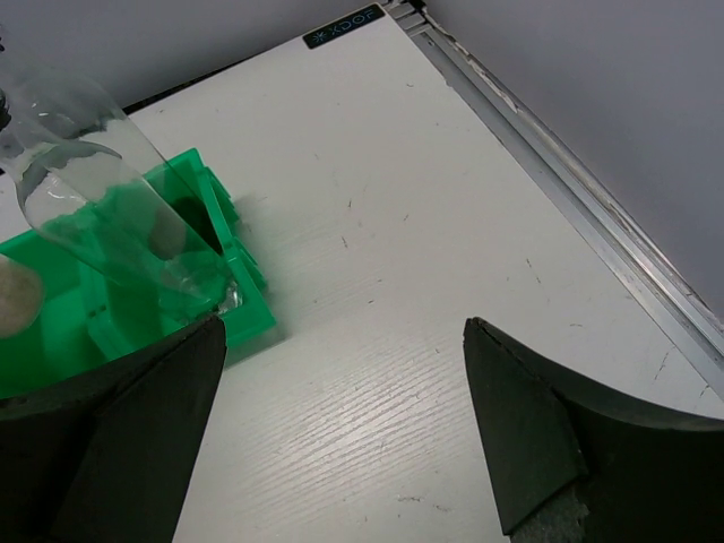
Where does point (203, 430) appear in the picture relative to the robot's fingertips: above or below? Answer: Below.
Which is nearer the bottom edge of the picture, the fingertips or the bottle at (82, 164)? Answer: The fingertips.
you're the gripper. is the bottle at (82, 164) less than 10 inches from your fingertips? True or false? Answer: True.
